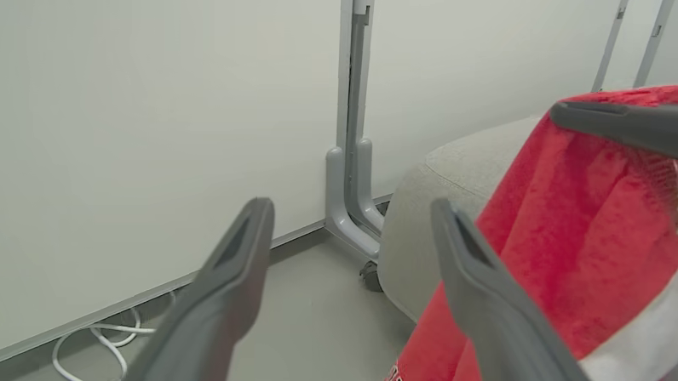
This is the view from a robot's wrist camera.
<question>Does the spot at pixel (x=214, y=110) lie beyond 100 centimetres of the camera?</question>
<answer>No</answer>
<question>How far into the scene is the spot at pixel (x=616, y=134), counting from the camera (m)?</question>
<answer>0.154 metres</answer>
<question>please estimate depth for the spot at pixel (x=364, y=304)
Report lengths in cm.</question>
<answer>78.4 centimetres</answer>
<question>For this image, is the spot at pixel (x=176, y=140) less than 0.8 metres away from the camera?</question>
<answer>Yes</answer>
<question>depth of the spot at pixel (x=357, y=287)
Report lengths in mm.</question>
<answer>824 millimetres</answer>
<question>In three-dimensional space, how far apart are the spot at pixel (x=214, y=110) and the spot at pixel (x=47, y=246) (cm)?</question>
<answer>28.6 centimetres</answer>
